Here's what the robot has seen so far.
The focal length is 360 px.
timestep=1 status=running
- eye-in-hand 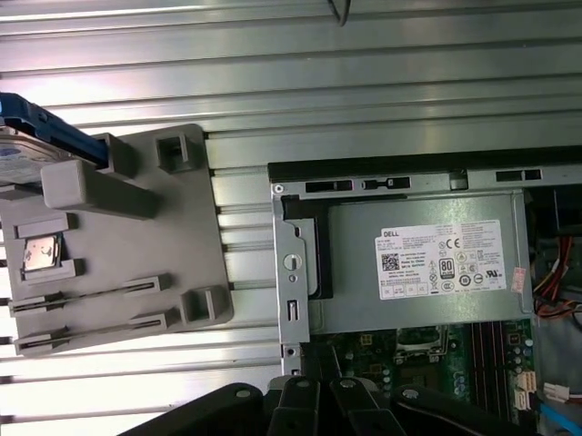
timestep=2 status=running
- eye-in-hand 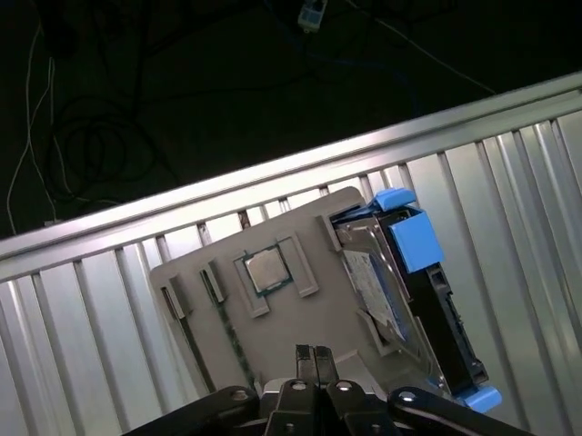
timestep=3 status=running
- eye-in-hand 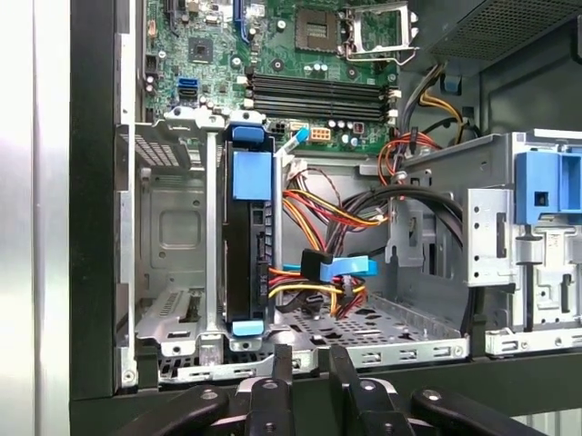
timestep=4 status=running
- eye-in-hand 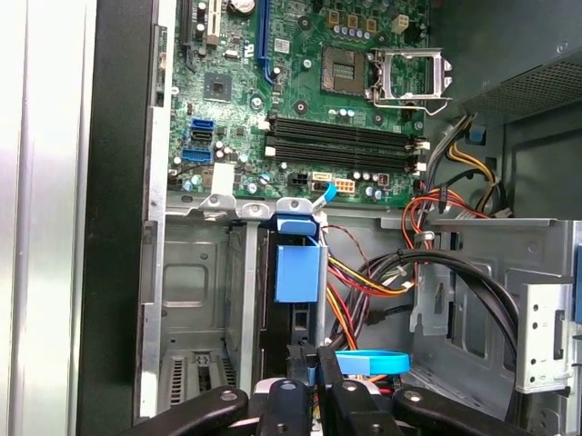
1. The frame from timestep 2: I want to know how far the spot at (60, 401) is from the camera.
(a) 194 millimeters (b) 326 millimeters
b
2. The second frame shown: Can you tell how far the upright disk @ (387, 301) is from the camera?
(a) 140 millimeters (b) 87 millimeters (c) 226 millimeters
c
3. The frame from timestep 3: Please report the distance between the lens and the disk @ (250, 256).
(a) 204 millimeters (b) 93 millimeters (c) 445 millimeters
a
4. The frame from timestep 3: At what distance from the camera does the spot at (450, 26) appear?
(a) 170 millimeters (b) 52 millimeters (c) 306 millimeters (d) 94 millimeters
c
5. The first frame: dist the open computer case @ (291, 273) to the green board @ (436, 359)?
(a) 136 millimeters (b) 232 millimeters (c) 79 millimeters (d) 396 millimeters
b
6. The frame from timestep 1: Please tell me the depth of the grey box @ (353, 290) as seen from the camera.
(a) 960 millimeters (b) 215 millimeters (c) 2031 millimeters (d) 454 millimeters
b
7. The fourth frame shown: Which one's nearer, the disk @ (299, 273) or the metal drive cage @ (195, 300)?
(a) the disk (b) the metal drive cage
a
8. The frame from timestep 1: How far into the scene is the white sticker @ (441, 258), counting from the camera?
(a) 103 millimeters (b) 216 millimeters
b
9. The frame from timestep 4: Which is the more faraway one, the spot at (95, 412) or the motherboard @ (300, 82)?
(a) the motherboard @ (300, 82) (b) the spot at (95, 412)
a
